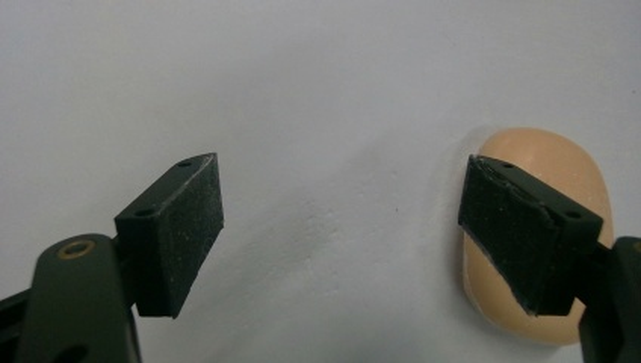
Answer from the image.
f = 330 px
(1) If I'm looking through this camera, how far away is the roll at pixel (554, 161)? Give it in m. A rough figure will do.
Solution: 0.14 m
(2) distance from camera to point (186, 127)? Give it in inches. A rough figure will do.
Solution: 6 in
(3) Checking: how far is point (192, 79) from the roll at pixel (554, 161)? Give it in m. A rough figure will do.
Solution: 0.18 m
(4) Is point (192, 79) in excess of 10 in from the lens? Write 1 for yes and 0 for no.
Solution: 0
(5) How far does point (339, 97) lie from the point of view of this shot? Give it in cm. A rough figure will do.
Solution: 17 cm
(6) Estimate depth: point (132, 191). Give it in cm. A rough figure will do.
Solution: 15 cm
